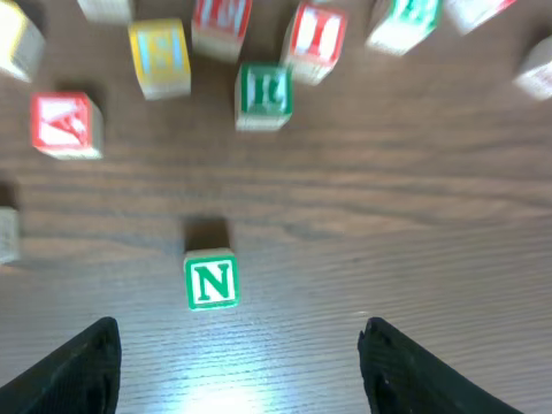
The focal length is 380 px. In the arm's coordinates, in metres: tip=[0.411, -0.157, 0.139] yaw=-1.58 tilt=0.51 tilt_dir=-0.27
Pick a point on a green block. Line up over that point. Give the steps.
Green block: pixel (209, 265)
Spot straight below the gripper: (204, 273)
Gap right in the picture ~ 0.002 m
Gap up in the picture ~ 0.005 m
Picture right, in the arm's axes = (cos(yaw), sin(yaw)) = (cos(-1.58), sin(-1.58)) = (-0.009, -1.000)
Picture up, in the arm's axes = (-sin(yaw), cos(yaw)) = (1.000, -0.009)
Move = gap right * picture right + gap up * picture up = 0.002 * (-0.009, -1.000) + 0.005 * (1.000, -0.009) = (0.005, -0.002) m
New position = tip + move = (0.411, -0.157) + (0.005, -0.002) = (0.416, -0.159) m
Length of the move = sqrt(0.005**2 + (-0.002)**2) = 0.005 m
Lined up already (within 0.02 m)? 0.005 < 0.02, so yes
